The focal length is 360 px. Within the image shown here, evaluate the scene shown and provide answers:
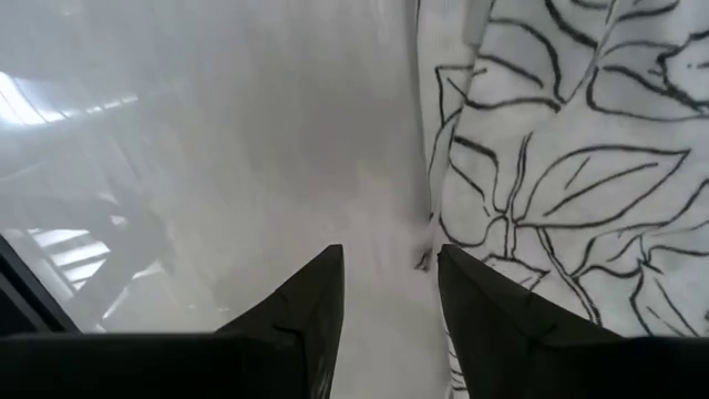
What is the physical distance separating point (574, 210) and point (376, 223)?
66 millimetres

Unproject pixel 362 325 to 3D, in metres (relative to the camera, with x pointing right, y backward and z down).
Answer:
(0.003, -0.150, 0.052)

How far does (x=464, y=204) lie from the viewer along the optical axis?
0.12 m

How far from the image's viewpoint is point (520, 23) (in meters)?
0.09

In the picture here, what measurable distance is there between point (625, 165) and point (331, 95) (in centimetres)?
9.2

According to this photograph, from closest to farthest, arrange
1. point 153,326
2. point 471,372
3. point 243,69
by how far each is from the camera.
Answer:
1. point 471,372
2. point 243,69
3. point 153,326

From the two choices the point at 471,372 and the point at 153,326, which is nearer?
the point at 471,372

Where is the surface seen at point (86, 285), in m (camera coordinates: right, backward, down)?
(-0.111, -0.147, 0.035)

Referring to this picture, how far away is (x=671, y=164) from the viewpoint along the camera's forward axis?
4.12 inches

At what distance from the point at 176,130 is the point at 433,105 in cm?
8.4

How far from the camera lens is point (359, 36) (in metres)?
0.10

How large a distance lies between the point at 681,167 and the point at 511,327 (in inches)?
3.40

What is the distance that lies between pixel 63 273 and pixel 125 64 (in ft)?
0.30

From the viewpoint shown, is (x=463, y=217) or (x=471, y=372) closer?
(x=471, y=372)

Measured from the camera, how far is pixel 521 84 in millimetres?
100

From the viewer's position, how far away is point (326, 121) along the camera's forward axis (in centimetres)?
11.6

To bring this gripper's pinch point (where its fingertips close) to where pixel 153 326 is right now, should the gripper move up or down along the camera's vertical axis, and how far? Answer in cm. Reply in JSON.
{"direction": "down", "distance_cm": 3.6}

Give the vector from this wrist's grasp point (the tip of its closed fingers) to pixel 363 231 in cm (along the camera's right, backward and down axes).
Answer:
(-0.8, -2.3, -0.8)

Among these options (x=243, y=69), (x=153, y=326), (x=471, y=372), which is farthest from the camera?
(x=153, y=326)

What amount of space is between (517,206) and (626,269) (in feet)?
0.15

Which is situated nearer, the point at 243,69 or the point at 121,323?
the point at 243,69

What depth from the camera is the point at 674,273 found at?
11.7cm

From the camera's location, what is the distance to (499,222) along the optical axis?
4.79 inches

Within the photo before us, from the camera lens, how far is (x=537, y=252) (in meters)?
0.12

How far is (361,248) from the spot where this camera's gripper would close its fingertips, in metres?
0.03

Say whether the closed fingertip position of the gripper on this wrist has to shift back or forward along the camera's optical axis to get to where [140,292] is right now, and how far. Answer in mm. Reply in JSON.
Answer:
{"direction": "forward", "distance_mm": 38}

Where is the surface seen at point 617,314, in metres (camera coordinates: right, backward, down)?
(0.095, -0.128, 0.041)
